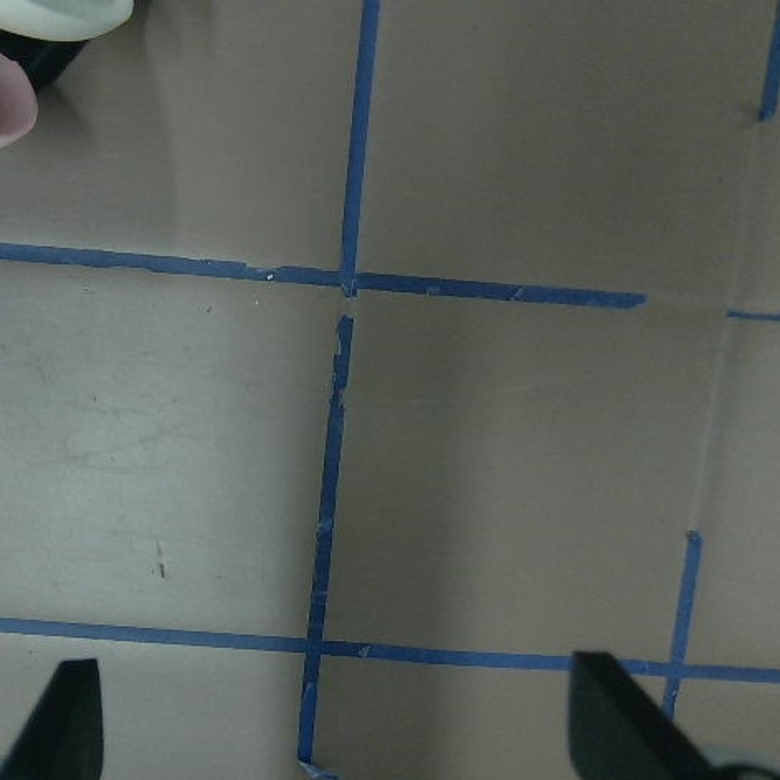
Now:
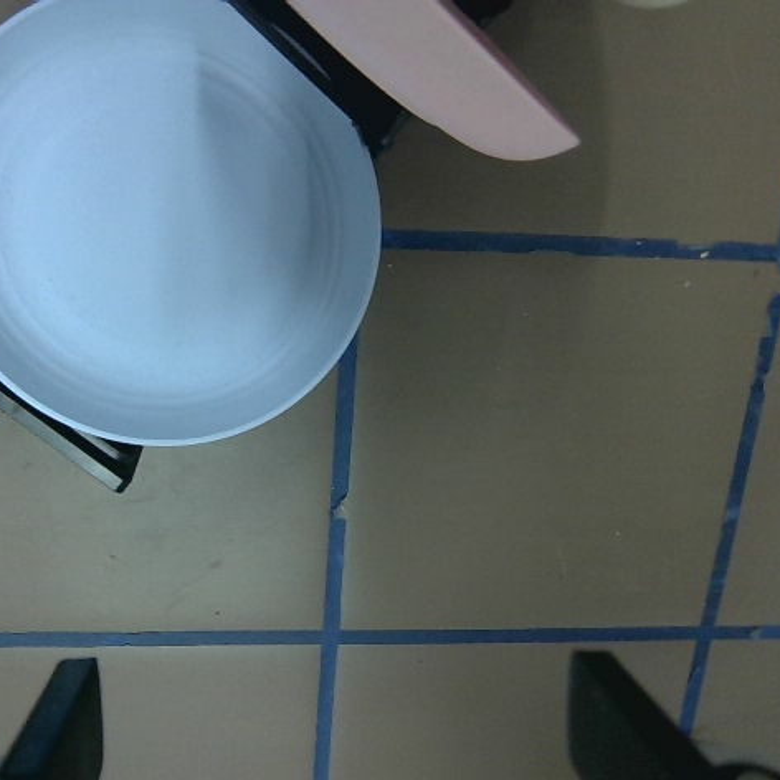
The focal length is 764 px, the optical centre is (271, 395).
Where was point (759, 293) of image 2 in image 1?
[326, 314]
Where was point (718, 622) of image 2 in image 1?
[324, 636]
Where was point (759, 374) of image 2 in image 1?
[335, 389]
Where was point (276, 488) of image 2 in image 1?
out of view
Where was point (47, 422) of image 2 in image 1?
out of view
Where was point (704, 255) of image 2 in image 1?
[270, 277]
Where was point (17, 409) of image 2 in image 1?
out of view
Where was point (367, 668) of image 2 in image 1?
out of view
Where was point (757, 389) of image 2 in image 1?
[335, 403]
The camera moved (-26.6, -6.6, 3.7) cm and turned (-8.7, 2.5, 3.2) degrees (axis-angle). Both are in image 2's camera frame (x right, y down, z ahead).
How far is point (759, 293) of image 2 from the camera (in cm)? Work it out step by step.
Match in image 1: (326, 314)
Lens distortion: small
Without the rotation = (326, 314) rotated by (8.7, -2.5, -3.2) degrees = (286, 192)
Shift in x = 286 - 759 = -473 px
Pixels from centre = 286 - 271 = 15 px
Depth = (focal length * move right - pixels from centre * move ahead) / shift = (764 * (-26.6) - 15 * 3.7) / (-473) = (-20322.4 - 55.5) / (-473) = -20377.9 / (-473) = 43.1 cm
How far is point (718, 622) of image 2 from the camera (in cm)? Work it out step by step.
Match in image 1: (324, 636)
Lens distortion: small
Without the rotation = (324, 636) rotated by (8.7, -2.5, -3.2) degrees = (299, 511)
Shift in x = 299 - 718 = -419 px
Pixels from centre = 299 - 271 = 28 px
Depth = (focal length * move right - pixels from centre * move ahead) / shift = (764 * (-26.6) - 28 * 3.7) / (-419) = (-20322.4 - 103.6) / (-419) = -20426 / (-419) = 48.7 cm
